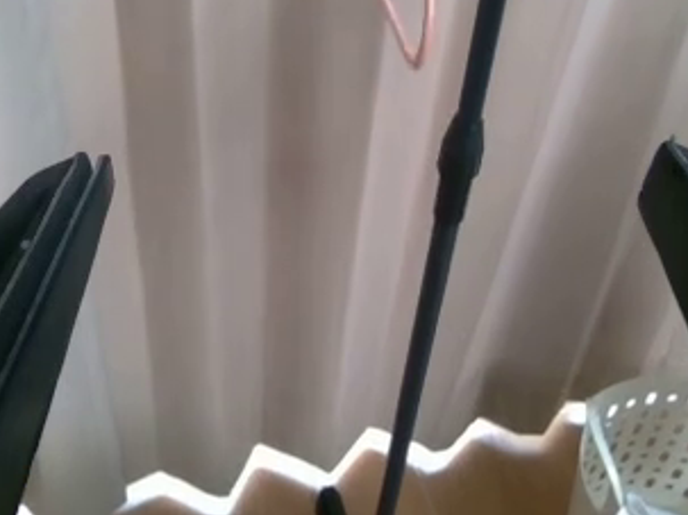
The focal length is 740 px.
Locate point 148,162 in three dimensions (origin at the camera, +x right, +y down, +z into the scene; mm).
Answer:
(-221, -110, 839)

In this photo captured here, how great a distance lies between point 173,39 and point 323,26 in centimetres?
16.2

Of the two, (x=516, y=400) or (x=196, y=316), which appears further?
(x=516, y=400)

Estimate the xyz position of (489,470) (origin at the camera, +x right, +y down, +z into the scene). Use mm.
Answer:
(257, 375, 1360)

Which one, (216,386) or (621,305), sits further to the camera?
(621,305)

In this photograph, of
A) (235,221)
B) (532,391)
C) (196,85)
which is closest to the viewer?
(196,85)

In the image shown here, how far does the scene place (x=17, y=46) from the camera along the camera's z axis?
65.6cm

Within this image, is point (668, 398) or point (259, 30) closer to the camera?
point (259, 30)

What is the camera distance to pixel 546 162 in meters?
0.974

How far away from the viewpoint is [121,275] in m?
0.929

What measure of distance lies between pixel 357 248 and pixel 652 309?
23.44 inches

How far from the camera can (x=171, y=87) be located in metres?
0.769

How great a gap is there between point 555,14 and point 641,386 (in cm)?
57.2

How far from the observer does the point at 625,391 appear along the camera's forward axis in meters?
1.109

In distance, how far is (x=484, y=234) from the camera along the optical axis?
103.9 cm

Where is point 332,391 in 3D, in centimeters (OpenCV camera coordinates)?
(-1.7, 19.7, 113.4)

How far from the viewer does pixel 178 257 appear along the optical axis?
0.907 m

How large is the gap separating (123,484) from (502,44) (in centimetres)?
84.1

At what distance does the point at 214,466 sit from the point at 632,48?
2.748ft

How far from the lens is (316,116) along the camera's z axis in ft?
2.832

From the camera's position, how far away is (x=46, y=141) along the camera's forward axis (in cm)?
73.8

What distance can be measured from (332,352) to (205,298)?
233 millimetres

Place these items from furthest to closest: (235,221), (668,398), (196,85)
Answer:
(668,398), (235,221), (196,85)
